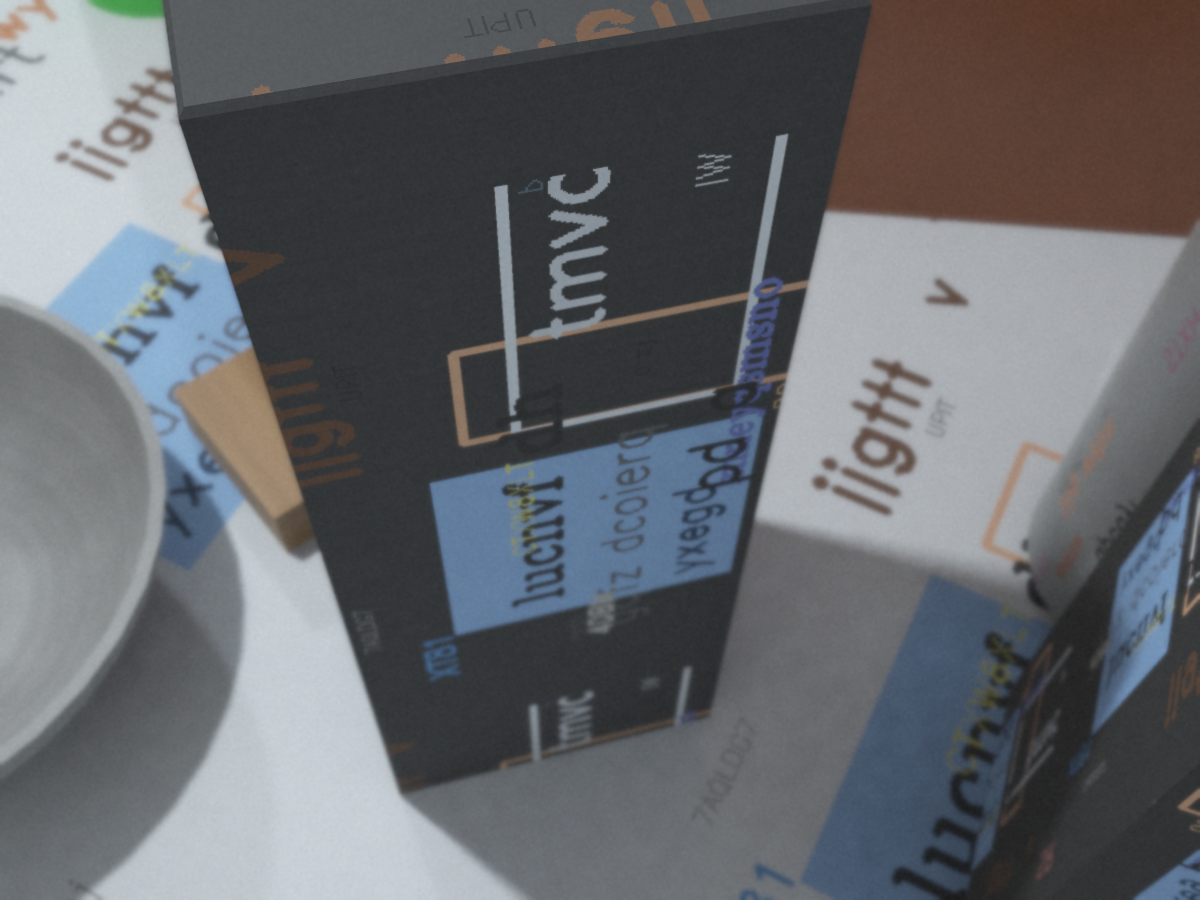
Operator: Distance, pixel (241, 362) to pixel (714, 504)?
(1) 30.8 centimeters (2) 15.8 centimeters
Robot: 2
Operator: Nearer to camera: pixel (241, 362), or pixel (1118, 777)?
(1) pixel (1118, 777) (2) pixel (241, 362)
Robot: 1
Operator: For pixel (714, 504) and pixel (367, 215), how much farther from the camera is the first?
(1) 2.5 centimeters (2) 7.3 centimeters (3) 4.2 centimeters
Robot: 2
Operator: I'd like the distance from the camera to pixel (803, 36).
(1) 13.6 centimeters (2) 20.2 centimeters
Robot: 1
Operator: Is it the case that pixel (624, 334) is closer to the camera than pixel (336, 758)?
(1) Yes (2) No
Robot: 1
